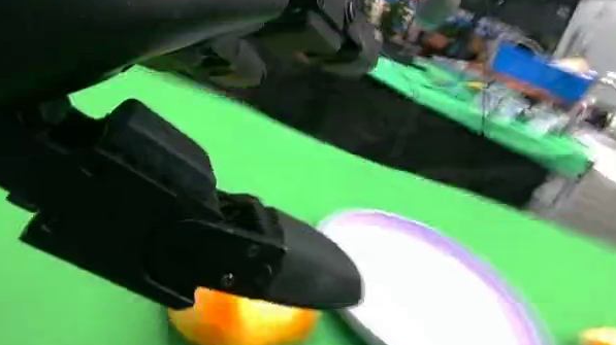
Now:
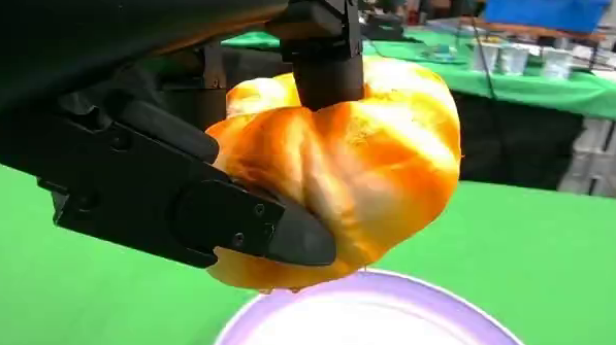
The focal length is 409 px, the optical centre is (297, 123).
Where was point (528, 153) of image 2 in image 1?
[497, 189]
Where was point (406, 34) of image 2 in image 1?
[415, 62]
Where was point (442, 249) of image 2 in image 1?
[443, 226]
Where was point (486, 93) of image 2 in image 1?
[477, 129]
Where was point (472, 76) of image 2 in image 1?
[471, 113]
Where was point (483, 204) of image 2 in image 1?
[470, 208]
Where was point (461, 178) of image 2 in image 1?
hidden
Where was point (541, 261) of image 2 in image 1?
[509, 251]
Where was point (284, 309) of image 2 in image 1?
[350, 227]
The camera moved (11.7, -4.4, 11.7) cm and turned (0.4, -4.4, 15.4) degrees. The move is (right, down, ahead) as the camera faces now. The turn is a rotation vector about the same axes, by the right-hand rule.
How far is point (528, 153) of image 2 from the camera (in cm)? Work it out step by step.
Same point in image 1: (497, 189)
Lens distortion: small
Corrected for the turn = (497, 189) rotated by (-0.4, 4.4, -15.4) degrees = (549, 133)
Shift in x = 549 - 528 = 21 px
Pixels from centre = 549 - 297 = 252 px
Depth = (focal length · move right - pixels from centre · move ahead) / shift = (409 · 11.7 - 252 · 11.7) / 21 = (4785.3 - 2948.4) / 21 = 1836.9 / 21 = 87.5 cm
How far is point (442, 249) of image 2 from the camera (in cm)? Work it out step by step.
Same point in image 1: (443, 226)
Lens distortion: small
Corrected for the turn = (443, 226) rotated by (-0.4, 4.4, -15.4) degrees = (503, 184)
Shift in y = 184 - 249 = -65 px
Pixels from centre = 184 - 123 = 61 px
Depth = (focal length · move down - pixels from centre · move ahead) / shift = (409 · (-4.4) - 61 · 11.7) / (-65) = (-1799.6 - 713.7) / (-65) = -2513.3 / (-65) = 38.7 cm
